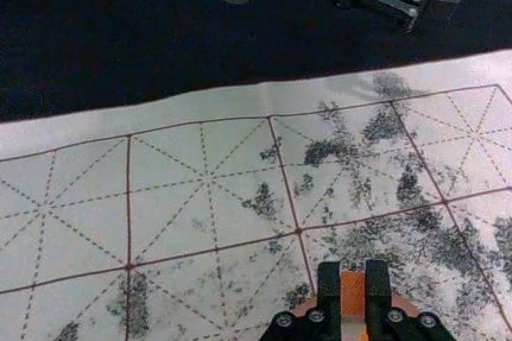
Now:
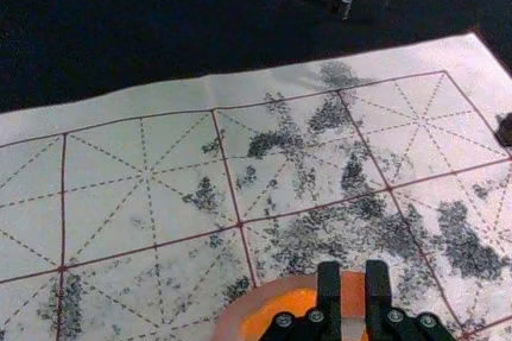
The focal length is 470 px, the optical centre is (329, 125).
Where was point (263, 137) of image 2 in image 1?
[318, 145]
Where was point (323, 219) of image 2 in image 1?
[380, 229]
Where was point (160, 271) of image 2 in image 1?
[222, 274]
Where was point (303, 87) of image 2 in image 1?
[357, 97]
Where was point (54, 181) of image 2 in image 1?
[119, 181]
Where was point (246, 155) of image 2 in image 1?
[303, 162]
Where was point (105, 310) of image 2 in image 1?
[170, 310]
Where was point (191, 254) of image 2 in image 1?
[251, 259]
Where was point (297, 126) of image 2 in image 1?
[352, 136]
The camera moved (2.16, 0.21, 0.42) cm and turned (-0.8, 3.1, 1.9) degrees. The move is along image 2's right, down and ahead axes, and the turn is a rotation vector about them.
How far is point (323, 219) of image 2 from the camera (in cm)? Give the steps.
Match in image 1: (380, 229)
Lens distortion: small
Without the rotation = (380, 229) rotated by (0.8, -3.1, -1.9) degrees = (358, 220)
Shift in x = 358 − 323 = 35 px
Pixels from centre = 358 − 329 = 29 px
Depth = (focal length × move right − pixels from centre × move ahead) / shift = (470 × 2.16 − 29 × 0.42) / 35 = (1015.2 − 12.18) / 35 = 1003.02 / 35 = 28.7 cm
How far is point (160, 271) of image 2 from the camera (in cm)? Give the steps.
Match in image 1: (222, 274)
Lens distortion: small
Without the rotation = (222, 274) rotated by (0.8, -3.1, -1.9) degrees = (200, 273)
Shift in x = 200 − 160 = 40 px
Pixels from centre = 200 − 329 = -129 px
Depth = (focal length × move right − pixels from centre × move ahead) / shift = (470 × 2.16 − (-129) × 0.42) / 40 = (1015.2 − (-54.18)) / 40 = 1069.38 / 40 = 26.7 cm
